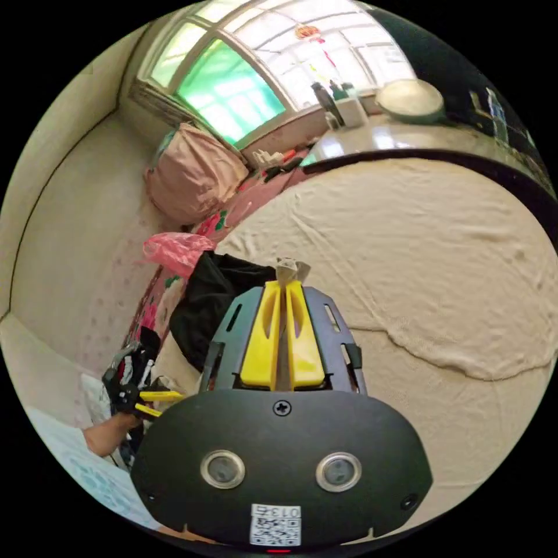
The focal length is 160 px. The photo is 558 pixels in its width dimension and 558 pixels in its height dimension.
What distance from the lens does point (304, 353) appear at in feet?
0.222

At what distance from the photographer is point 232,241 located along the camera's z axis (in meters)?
0.522

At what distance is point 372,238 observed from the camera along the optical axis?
9.78 inches

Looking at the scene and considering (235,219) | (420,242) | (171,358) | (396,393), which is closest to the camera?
(396,393)

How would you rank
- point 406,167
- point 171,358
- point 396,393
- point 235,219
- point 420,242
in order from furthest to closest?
point 235,219
point 171,358
point 406,167
point 420,242
point 396,393

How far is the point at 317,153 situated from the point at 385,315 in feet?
1.973

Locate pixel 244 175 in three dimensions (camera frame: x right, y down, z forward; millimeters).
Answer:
(-297, -913, 1188)

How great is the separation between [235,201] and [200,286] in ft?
2.804

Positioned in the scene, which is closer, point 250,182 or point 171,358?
point 171,358

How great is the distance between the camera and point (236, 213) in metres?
0.868

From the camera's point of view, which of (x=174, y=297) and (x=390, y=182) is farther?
(x=174, y=297)

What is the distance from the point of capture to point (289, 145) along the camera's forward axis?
90.7 centimetres

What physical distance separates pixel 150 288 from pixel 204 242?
4.424 ft

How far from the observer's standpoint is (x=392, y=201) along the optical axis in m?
0.256

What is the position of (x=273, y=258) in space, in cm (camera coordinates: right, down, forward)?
(-1.3, -5.6, 36.4)

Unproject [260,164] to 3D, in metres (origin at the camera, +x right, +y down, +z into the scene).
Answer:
(-0.131, -0.806, 0.936)

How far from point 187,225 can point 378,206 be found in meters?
1.916

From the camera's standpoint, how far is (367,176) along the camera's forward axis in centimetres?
32.4

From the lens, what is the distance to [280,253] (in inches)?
14.14

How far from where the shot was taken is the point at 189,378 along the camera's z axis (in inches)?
12.77

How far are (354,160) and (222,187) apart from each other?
107.2 centimetres

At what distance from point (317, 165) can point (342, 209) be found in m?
0.274
